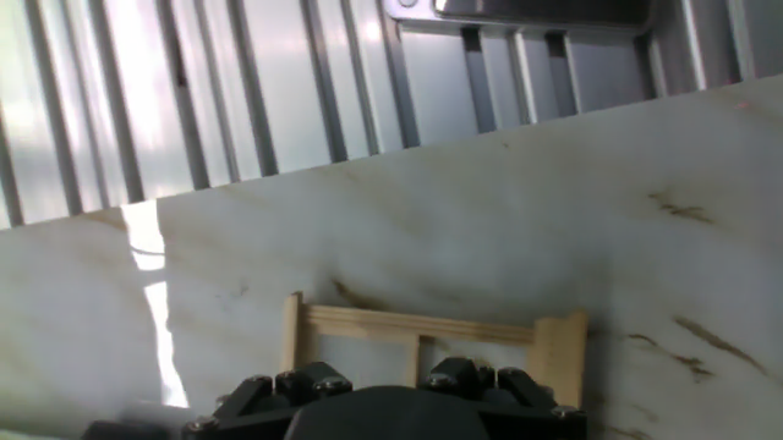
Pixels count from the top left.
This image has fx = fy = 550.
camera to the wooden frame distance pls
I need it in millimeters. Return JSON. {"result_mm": 261}
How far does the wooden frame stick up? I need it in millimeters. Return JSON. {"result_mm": 25}
